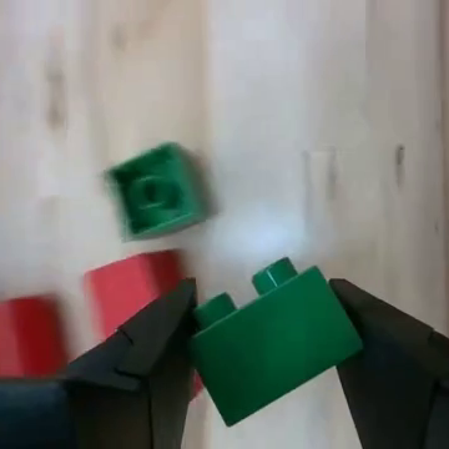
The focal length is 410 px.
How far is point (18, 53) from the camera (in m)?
0.212
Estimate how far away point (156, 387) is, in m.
0.061
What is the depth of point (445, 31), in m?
0.158
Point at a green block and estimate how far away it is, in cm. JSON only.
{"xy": [268, 342], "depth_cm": 8.0}
